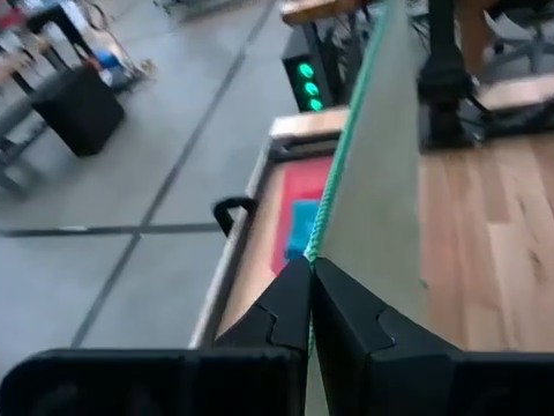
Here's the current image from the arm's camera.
1. What depth does the camera see point [77, 29] at? Roughly is fine.
Around 3.6 m.
2. Identify the one closer to the camera: point [37, 156] or point [83, 125].
Point [83, 125].
3. How far would I have to move to get from point [77, 29] to point [2, 187] in a straight line? Roughly is fine.
Around 1.6 m.
4. Compute the depth of point [37, 74] in camera coordinates. Roughly is fine.
Around 3.4 m.
5. Is it point [149, 79] or point [2, 187] that's farther from the camera?
Point [149, 79].
